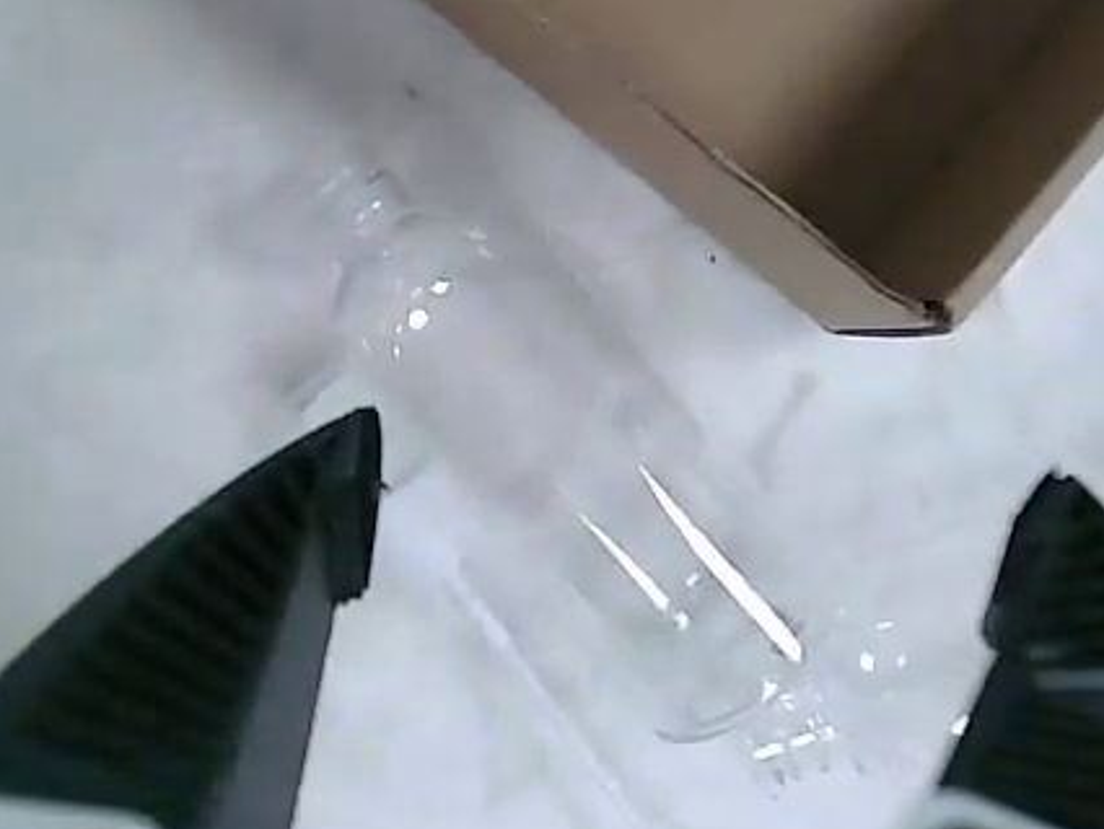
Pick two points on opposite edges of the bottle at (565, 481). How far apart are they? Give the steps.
Real size: about 12.3 cm
Opposite edges: (380, 172), (717, 734)
Apparent size = sqrt((717 - 380)^2 + (734 - 172)^2) = 655 px
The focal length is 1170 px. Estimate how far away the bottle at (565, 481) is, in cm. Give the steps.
Depth = focal length * real size / apparent size = 1170 * 12.3 / 655 = 22.0 cm
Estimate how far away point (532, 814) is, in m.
0.218
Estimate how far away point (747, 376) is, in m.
0.220
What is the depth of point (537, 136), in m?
0.221
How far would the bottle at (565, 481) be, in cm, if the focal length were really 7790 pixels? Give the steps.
Depth = focal length * real size / apparent size = 7790 * 12.3 / 655 = 146.3 cm
